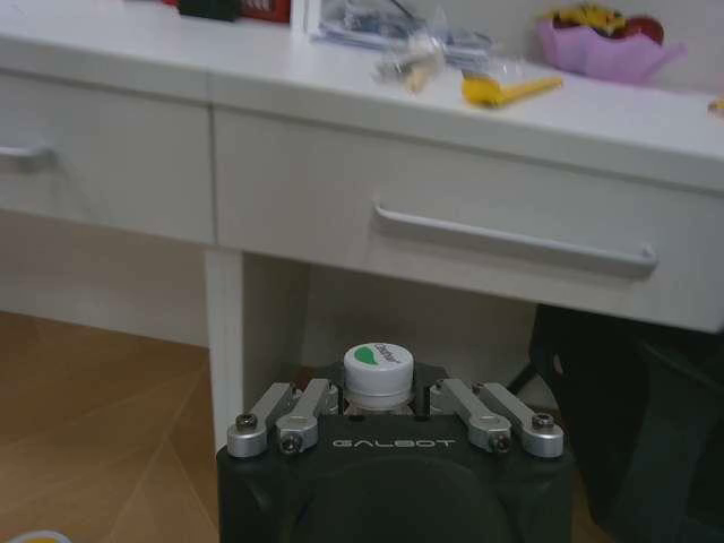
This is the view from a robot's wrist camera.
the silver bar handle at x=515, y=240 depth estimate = 13.9in
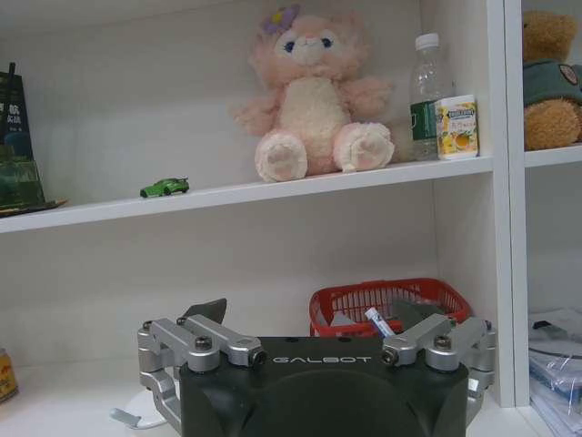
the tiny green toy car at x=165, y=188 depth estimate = 20.8in
